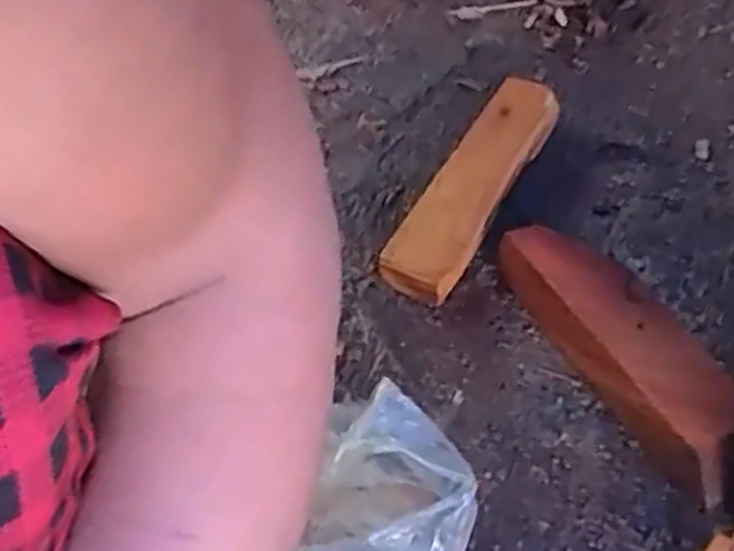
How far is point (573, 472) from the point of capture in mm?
521

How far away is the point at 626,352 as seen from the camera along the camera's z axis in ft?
1.672

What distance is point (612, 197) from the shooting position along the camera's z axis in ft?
2.119

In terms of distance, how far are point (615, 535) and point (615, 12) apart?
45.0 cm

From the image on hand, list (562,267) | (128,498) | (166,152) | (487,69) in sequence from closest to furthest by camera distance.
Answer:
(166,152), (128,498), (562,267), (487,69)

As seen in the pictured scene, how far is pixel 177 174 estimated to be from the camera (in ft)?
0.606

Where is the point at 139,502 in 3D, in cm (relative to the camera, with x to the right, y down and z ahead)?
(-6.0, 6.0, 23.8)

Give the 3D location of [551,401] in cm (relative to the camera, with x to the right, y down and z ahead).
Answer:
(11.5, 7.8, 54.5)

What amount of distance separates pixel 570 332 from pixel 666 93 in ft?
0.889

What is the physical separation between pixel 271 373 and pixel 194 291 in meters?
0.030

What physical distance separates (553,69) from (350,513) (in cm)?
42.0

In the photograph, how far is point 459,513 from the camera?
404mm

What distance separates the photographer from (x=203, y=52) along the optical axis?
0.598 feet

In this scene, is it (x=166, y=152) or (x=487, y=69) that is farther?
(x=487, y=69)

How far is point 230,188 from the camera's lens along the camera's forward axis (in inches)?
8.20

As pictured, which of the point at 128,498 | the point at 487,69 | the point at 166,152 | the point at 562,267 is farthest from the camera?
the point at 487,69

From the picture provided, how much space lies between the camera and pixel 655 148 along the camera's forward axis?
663mm

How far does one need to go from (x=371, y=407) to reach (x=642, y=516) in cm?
19.3

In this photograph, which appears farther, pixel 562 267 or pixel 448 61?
pixel 448 61

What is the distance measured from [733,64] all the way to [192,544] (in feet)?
2.132

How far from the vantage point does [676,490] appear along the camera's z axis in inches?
20.02

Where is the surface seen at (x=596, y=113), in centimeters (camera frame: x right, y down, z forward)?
(17.9, -12.5, 68.5)
